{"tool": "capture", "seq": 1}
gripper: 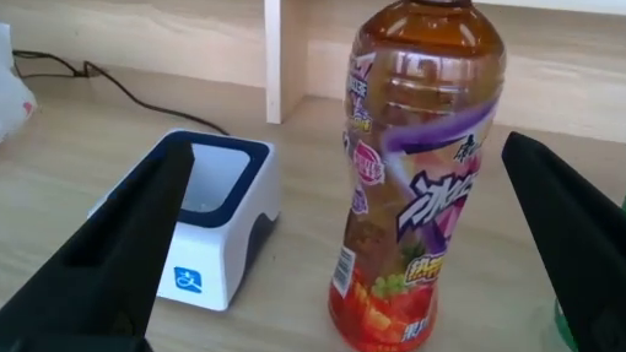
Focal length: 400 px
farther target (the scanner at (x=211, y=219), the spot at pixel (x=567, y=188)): The scanner at (x=211, y=219)
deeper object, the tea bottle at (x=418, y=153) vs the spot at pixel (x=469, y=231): The spot at pixel (x=469, y=231)
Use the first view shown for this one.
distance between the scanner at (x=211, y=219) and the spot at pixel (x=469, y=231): 22.0 centimeters
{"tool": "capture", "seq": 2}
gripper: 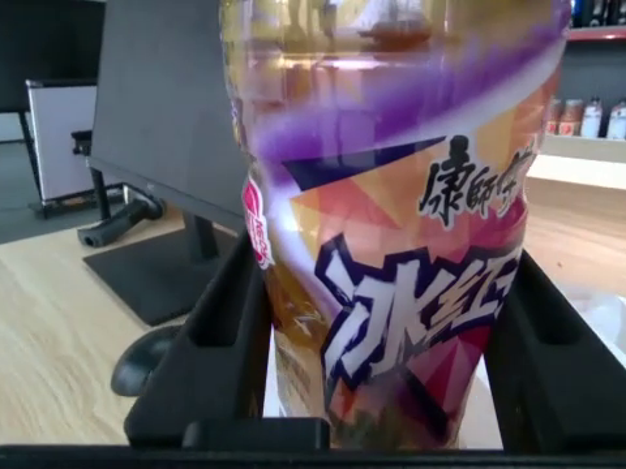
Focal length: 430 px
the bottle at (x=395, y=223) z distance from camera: 6.8 centimeters
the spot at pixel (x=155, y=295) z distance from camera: 48.6 centimeters
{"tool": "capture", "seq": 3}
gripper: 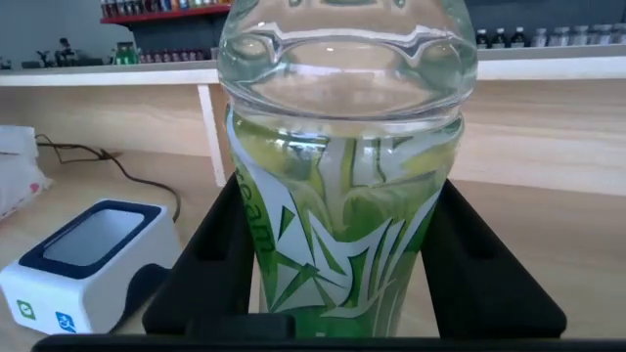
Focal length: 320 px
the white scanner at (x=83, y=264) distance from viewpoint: 26.6 centimeters
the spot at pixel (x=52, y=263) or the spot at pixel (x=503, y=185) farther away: The spot at pixel (x=503, y=185)
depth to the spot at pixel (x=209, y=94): 44.7 centimeters
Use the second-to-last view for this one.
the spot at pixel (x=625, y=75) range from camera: 156.2 centimeters
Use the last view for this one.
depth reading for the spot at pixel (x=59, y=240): 29.6 centimeters
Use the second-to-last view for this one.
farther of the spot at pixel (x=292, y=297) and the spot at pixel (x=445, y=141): The spot at pixel (x=292, y=297)
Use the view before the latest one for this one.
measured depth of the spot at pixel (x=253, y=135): 7.3 centimeters
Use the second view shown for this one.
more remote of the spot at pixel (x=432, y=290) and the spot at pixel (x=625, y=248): The spot at pixel (x=625, y=248)
